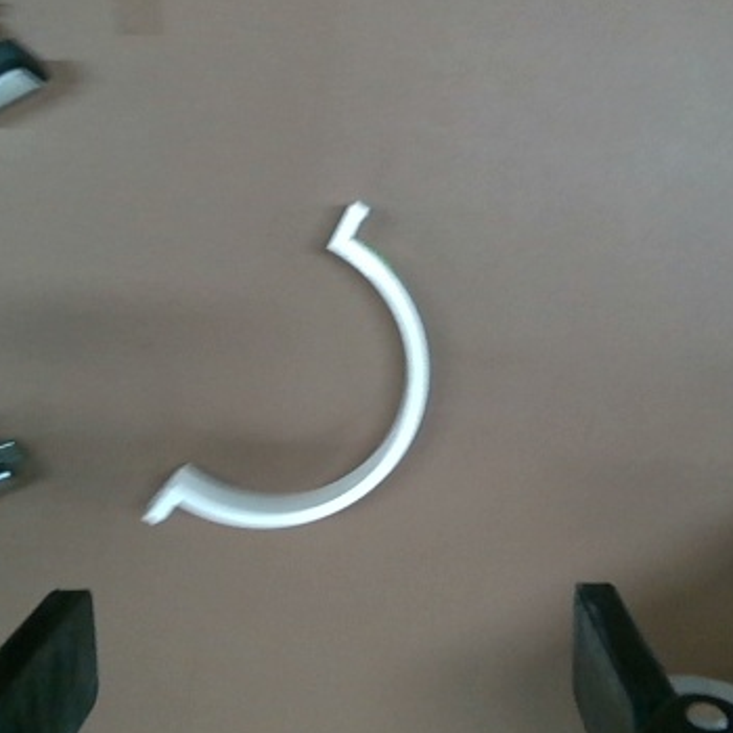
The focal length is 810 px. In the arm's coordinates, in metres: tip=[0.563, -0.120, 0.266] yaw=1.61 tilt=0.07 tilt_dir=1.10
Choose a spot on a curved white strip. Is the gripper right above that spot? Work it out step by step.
Curved white strip: at (401, 428)
Where the gripper would land: (339, 354)
Error right in the image ≈ 0.031 m
Error up in the image ≈ -0.037 m
Image right, in the arm's axes = (cos(yaw), sin(yaw)) = (cos(1.61), sin(1.61)) = (-0.039, 0.999)
Image up, in the arm's axes = (-sin(yaw), cos(yaw)) = (-0.999, -0.039)
Move = error right · image right + error up · image up = 0.031 · (-0.039, 0.999) + (-0.037) · (-0.999, -0.039) = (0.036, 0.032) m
Target = tip + move = (0.563, -0.120) + (0.036, 0.032) = (0.599, -0.088) m
Length of the move = √(0.036² + 0.032²) = 0.048 m
Lined up (within 0.02 m)? 0.048 ≥ 0.02, so no
